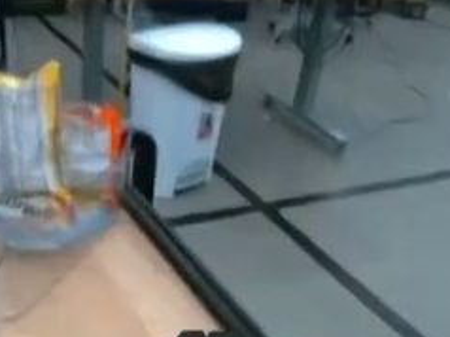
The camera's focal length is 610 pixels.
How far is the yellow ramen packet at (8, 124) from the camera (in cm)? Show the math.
Real size ≈ 12.6 cm
Endpoints: (5, 74), (14, 201)
Size in pixels = √((14 − 5)² + (201 − 74)²) = 127 px
Distance from the camera = focal length × real size ÷ size in pixels = 610 × 12.6 ÷ 127 = 60.5 cm
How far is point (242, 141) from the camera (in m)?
3.079
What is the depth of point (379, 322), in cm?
194.1
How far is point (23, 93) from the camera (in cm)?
60.2
